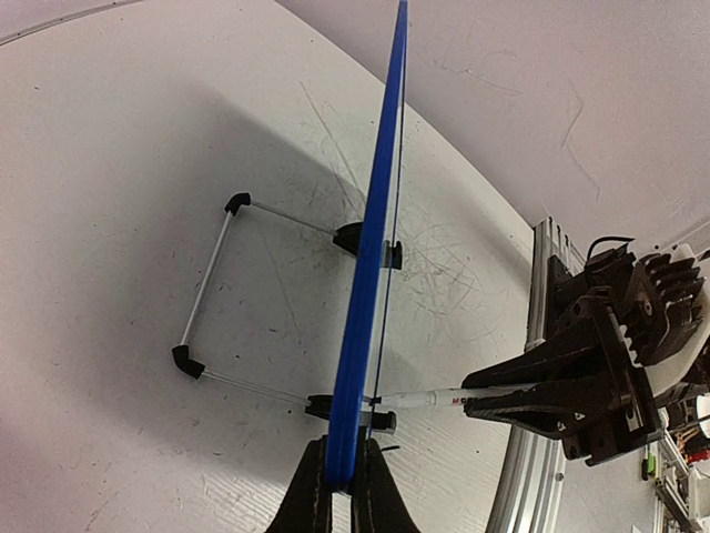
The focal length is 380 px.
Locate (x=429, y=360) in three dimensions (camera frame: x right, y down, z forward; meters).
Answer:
(0.082, 0.097, 0.350)

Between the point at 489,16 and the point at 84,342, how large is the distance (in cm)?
64.9

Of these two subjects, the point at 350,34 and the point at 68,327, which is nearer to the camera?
the point at 68,327

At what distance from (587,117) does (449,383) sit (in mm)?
487

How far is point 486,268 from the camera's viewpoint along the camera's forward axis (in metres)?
0.484

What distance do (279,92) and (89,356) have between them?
0.365m

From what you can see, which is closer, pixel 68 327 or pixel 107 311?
pixel 68 327

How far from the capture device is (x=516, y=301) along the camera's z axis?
488 mm

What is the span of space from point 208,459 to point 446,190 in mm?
455

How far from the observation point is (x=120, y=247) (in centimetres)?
24.3

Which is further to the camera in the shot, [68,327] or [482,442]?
[482,442]

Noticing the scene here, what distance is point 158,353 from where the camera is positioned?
8.85 inches

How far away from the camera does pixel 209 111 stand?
13.95 inches

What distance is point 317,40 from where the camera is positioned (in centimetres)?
56.1

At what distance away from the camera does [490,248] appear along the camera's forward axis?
0.517 metres

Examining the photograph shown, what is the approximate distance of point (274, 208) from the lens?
340mm

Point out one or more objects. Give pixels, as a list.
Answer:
- wire stand [208, 275]

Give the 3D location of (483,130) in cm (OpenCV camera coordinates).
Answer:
(23.9, -22.4, 60.1)
